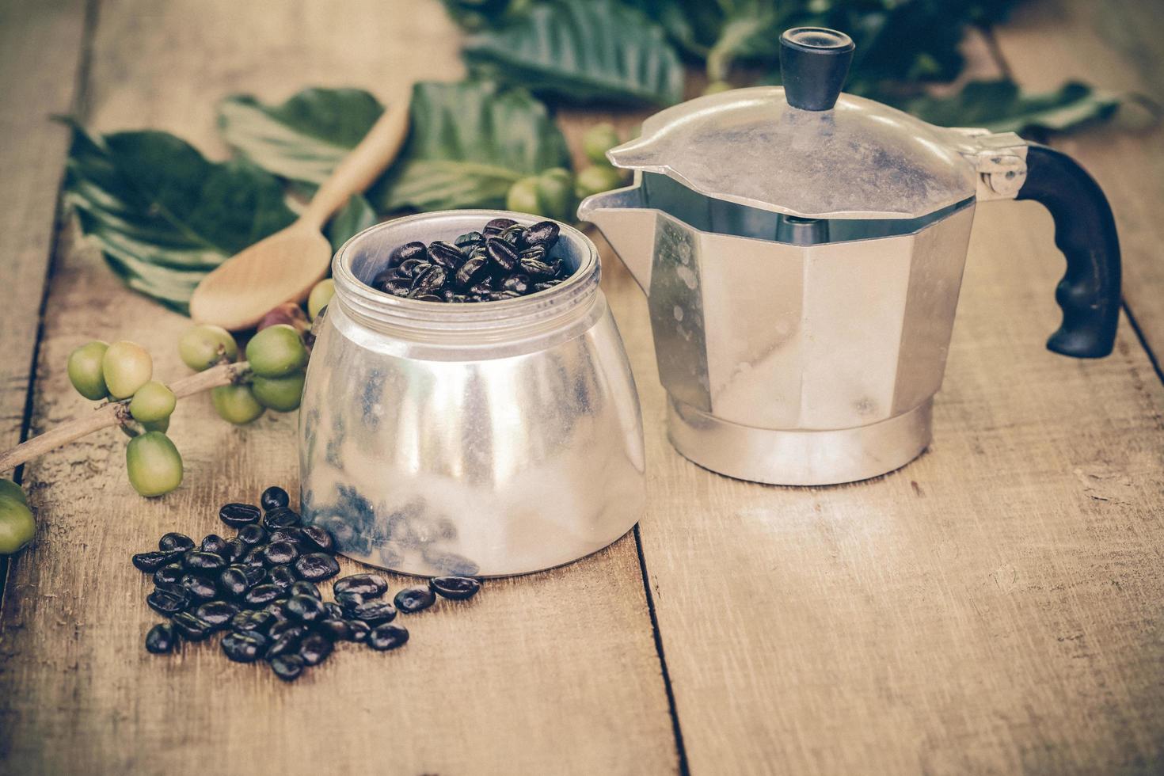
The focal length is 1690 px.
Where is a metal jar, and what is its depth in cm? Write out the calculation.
Location: (470, 416)
Endpoints: (313, 354), (641, 486)
Size in pixels = sqrt((641 - 313)^2 + (486 - 354)^2) = 354 px
Real size: about 8.9 cm
Depth = focal length * real size / size in pixels = 1690 * 8.9 / 354 = 42.5 cm
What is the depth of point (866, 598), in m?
0.435
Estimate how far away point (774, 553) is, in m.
0.452
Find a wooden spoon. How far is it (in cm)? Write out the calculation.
Location: (297, 240)
Endpoints: (218, 324), (406, 96)
Size in pixels = sqrt((406 - 218)^2 + (324 - 96)^2) = 296 px
Real size: about 9.7 cm
Depth = focal length * real size / size in pixels = 1690 * 9.7 / 296 = 55.4 cm
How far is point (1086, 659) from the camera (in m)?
0.414
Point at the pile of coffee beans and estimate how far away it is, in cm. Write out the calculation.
Location: (275, 592)
Endpoints: (135, 564), (473, 595)
Size in pixels = sqrt((473 - 135)^2 + (595 - 564)^2) = 339 px
Real size: about 8.6 cm
Depth = focal length * real size / size in pixels = 1690 * 8.6 / 339 = 42.9 cm
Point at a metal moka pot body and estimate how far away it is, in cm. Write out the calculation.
Location: (825, 267)
Endpoints: (644, 290), (1114, 230)
Size in pixels = sqrt((1114 - 644)^2 + (290 - 230)^2) = 474 px
Real size: about 12.7 cm
Depth = focal length * real size / size in pixels = 1690 * 12.7 / 474 = 45.3 cm
